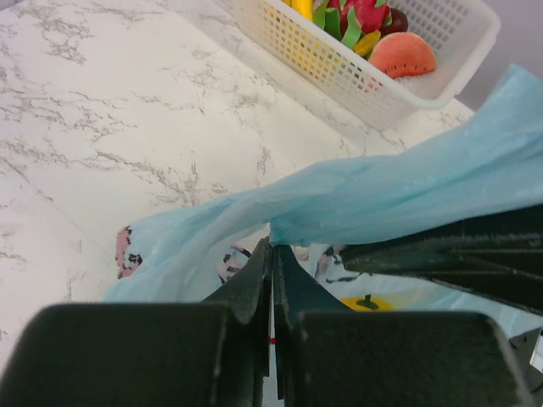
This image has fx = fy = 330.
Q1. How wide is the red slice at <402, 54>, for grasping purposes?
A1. Roughly 6.4 centimetres.

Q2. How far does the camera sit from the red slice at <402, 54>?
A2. Roughly 50.0 centimetres.

